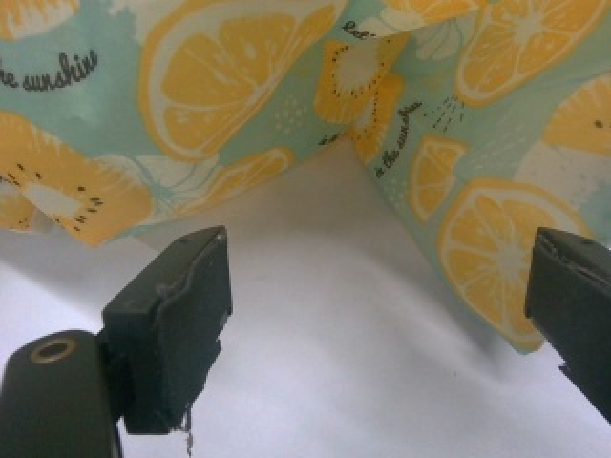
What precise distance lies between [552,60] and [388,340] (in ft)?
0.320

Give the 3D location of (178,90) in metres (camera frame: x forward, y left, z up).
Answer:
(0.095, 0.028, 0.031)

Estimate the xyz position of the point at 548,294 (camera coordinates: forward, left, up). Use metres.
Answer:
(0.079, -0.049, -0.013)

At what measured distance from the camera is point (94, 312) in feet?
0.496

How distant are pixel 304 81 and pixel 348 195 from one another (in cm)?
5.3

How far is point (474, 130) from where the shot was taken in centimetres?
11.9

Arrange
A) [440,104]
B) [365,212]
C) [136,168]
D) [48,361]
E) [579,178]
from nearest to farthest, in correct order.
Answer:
[48,361] → [579,178] → [136,168] → [440,104] → [365,212]

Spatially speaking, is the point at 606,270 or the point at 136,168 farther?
the point at 136,168

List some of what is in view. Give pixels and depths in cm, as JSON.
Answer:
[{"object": "hem", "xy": [514, 287], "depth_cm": 10.1}]

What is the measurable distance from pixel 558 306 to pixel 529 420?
0.072 meters

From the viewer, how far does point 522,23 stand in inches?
4.08

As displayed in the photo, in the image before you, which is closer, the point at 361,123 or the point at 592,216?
the point at 592,216

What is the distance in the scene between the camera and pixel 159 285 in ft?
0.244

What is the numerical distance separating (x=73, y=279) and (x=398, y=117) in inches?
5.19

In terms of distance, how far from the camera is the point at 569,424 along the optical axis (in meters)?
0.125

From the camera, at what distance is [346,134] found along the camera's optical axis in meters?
0.182

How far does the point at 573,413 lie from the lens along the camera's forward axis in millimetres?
127

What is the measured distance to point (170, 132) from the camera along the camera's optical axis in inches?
4.09
